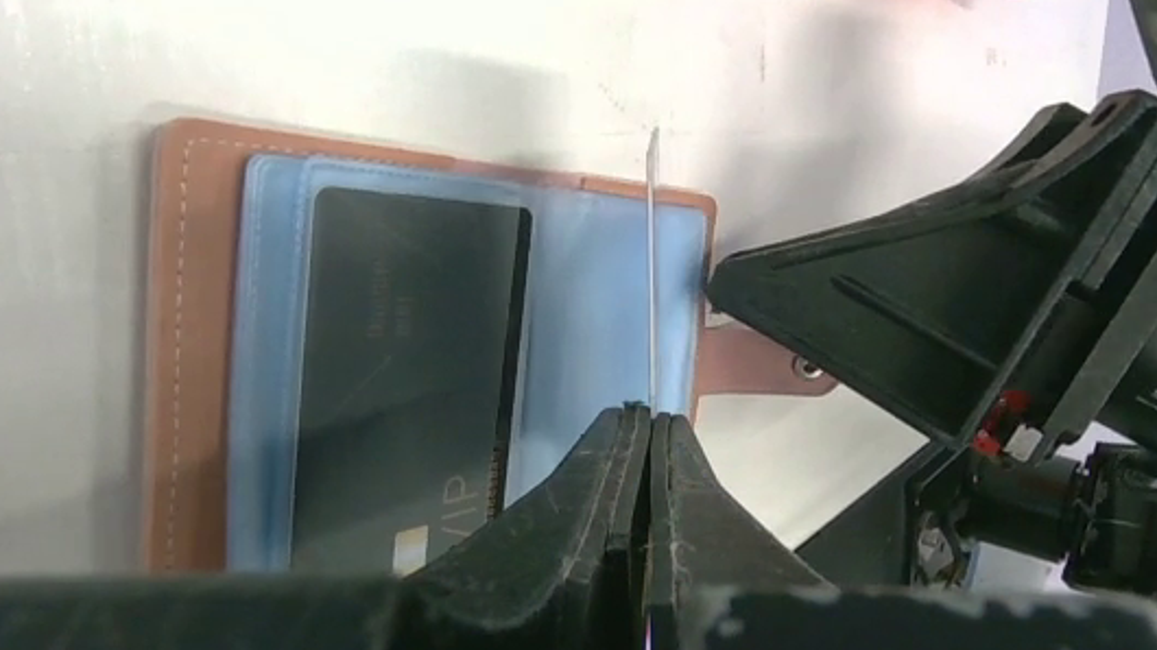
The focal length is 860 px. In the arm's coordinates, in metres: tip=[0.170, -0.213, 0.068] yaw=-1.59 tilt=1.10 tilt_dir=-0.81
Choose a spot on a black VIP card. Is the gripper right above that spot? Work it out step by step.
Black VIP card: at (418, 278)
Where the gripper would land: (436, 367)
Gap right in the image ≈ -0.003 m
Gap up in the image ≈ 0.020 m
Image right, in the arm's axes = (cos(yaw), sin(yaw)) = (cos(-1.59), sin(-1.59)) = (-0.019, -1.000)
Image up, in the arm's axes = (-sin(yaw), cos(yaw)) = (1.000, -0.019)
Move = gap right × image right + gap up × image up = -0.003 × (-0.019, -1.000) + 0.020 × (1.000, -0.019) = (0.020, 0.003) m
New position = tip + move = (0.170, -0.213) + (0.020, 0.003) = (0.190, -0.210) m
Length of the move = √(0.020² + 0.003²) = 0.02022 m
Lined up (within 0.02 m)? 0.02022 ≥ 0.02, so no
